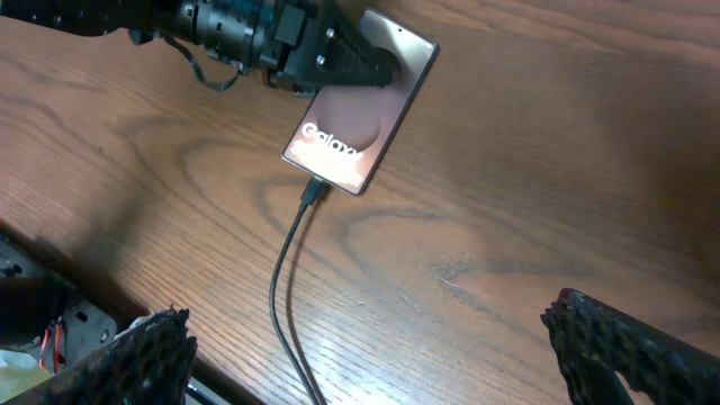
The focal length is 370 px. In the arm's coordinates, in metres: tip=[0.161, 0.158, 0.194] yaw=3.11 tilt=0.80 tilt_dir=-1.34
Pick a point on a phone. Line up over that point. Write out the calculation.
Phone: pixel (349, 125)
Going straight down, the gripper lands at: (425, 330)
Error right in the picture ≈ -0.058 m
Error up in the picture ≈ 0.176 m
Picture right, in the arm's axes = (cos(yaw), sin(yaw)) = (cos(3.11), sin(3.11)) = (-1.000, 0.032)
Picture up, in the arm's axes = (-sin(yaw), cos(yaw)) = (-0.032, -1.000)
Move = error right · picture right + error up · picture up = -0.058 · (-1.000, 0.032) + 0.176 · (-0.032, -1.000) = (0.052, -0.178) m
New position = tip + move = (0.161, 0.158) + (0.052, -0.178) = (0.213, -0.020) m
Length of the move = √(0.052² + (-0.178)²) = 0.185 m
Lined up before moving (within 0.02 m)? 0.185 ≥ 0.02, so no
